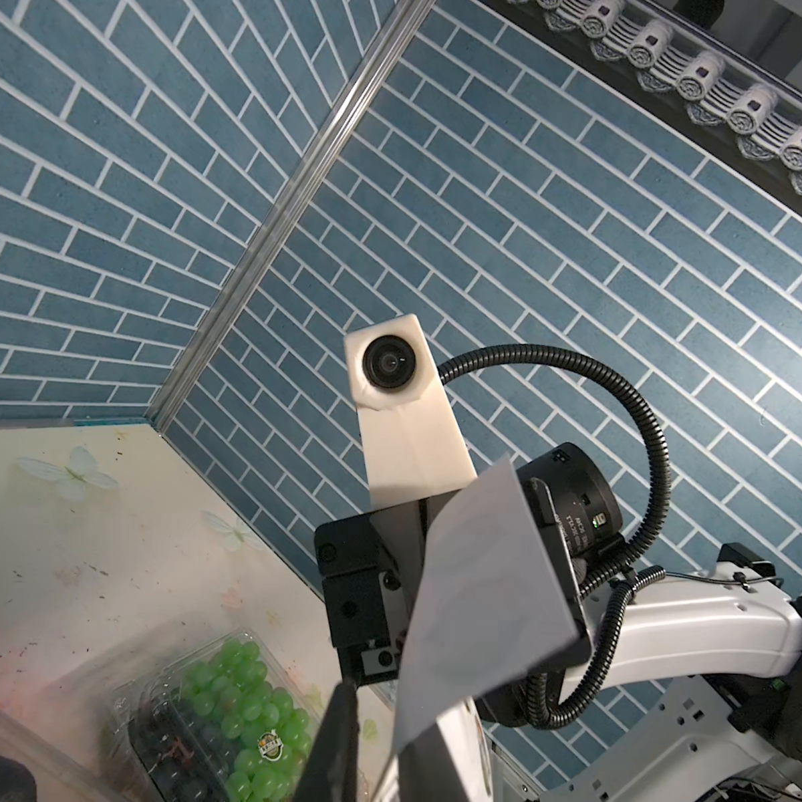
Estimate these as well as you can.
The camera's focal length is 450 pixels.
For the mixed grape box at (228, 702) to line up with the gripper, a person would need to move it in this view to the right.
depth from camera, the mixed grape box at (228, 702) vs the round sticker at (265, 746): closer
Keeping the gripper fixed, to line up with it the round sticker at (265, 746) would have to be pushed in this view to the right.
